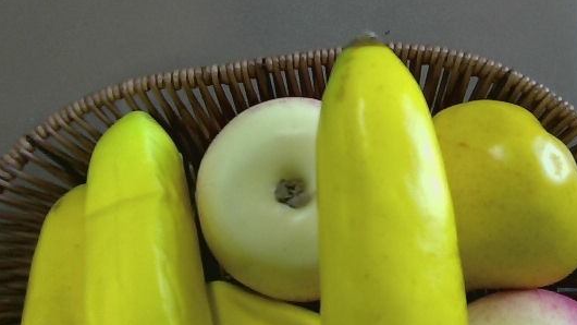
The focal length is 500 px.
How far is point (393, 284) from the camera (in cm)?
10.4
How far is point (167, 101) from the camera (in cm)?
22.7
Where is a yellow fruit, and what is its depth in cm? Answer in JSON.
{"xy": [525, 201], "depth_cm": 17.0}
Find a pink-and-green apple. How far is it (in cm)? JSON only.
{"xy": [256, 175], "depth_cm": 17.8}
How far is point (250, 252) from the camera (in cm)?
17.6
